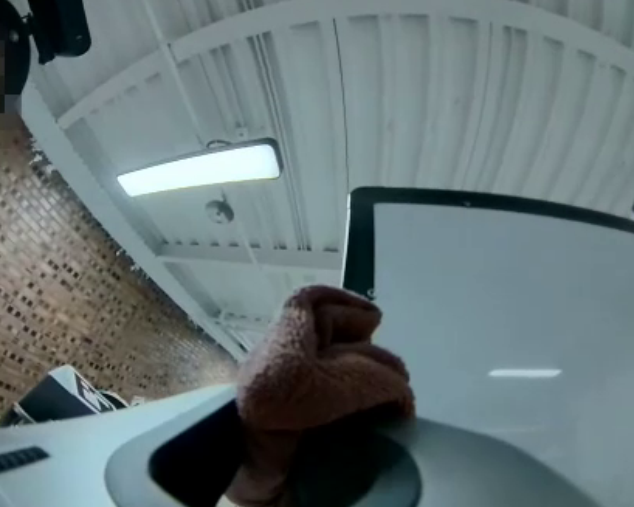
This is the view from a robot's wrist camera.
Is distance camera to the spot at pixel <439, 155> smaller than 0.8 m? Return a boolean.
False
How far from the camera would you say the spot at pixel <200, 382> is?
About 2.94 m.
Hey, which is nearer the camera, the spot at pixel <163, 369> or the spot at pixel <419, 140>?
The spot at pixel <419, 140>.
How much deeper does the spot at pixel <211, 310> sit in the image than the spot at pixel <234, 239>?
About 1.11 m.
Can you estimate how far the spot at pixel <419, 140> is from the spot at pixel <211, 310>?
About 3.23 m.
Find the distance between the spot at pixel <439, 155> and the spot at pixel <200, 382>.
About 3.86 m.
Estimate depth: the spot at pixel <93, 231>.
About 1.40 m.
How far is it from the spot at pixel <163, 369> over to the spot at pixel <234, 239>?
About 1.87 m.
